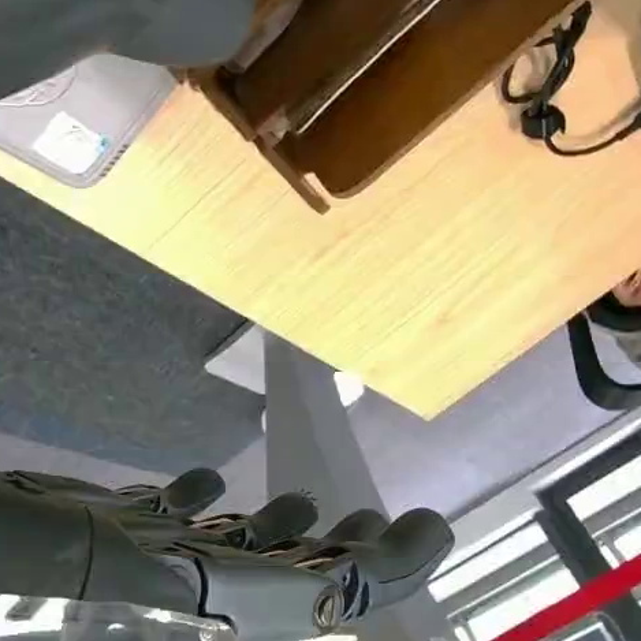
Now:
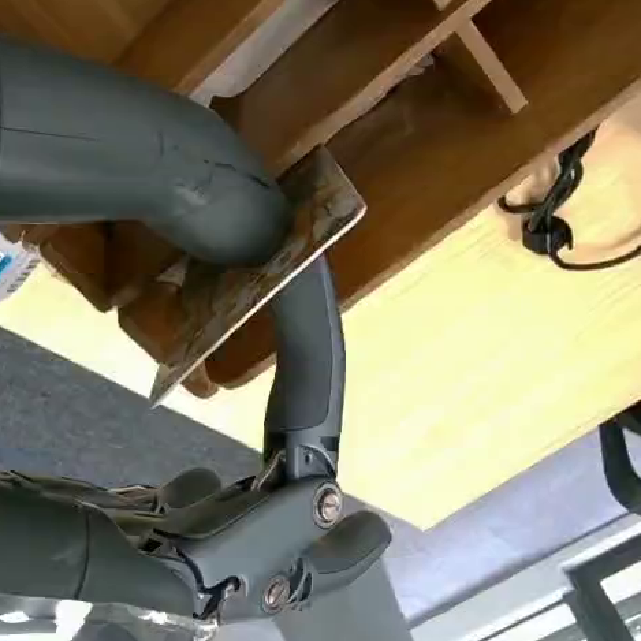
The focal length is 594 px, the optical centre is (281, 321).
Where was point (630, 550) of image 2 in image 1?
[593, 469]
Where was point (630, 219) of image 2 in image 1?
[609, 110]
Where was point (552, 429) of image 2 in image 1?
[539, 317]
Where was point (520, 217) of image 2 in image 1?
[519, 107]
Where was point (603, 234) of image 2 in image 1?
[587, 124]
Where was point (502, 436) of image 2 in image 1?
[496, 325]
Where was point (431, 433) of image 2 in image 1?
[436, 322]
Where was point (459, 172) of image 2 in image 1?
[518, 13]
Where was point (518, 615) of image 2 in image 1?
[493, 537]
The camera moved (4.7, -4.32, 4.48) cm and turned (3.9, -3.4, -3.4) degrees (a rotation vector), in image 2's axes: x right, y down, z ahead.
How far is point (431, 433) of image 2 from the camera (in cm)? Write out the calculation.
Same point in image 1: (436, 322)
Lens distortion: small
With the camera's turn undone = (436, 322) rotated by (-3.9, 3.4, 3.4) degrees = (473, 373)
Shift in y = 373 - 433 = -60 px
Pixels from centre = 373 - 321 = 52 px
Depth = (focal length × move down - pixels from centre × move ahead) / shift = (594 × (-4.32) - 52 × 4.48) / (-60) = (-2566.08 - 232.96) / (-60) = -2799.04 / (-60) = 46.7 cm
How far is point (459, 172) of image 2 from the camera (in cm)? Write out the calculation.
Same point in image 1: (518, 13)
Lens distortion: small
With the camera's turn undone = (518, 13) rotated by (-3.9, 3.4, 3.4) degrees = (568, 71)
Shift in x = 568 - 459 = 109 px
Pixels from centre = 568 - 281 = 287 px
Depth = (focal length × move right - pixels from centre × move ahead) / shift = (594 × 4.7 - 287 × 4.48) / 109 = (2791.8 - 1285.76) / 109 = 1506.04 / 109 = 13.8 cm
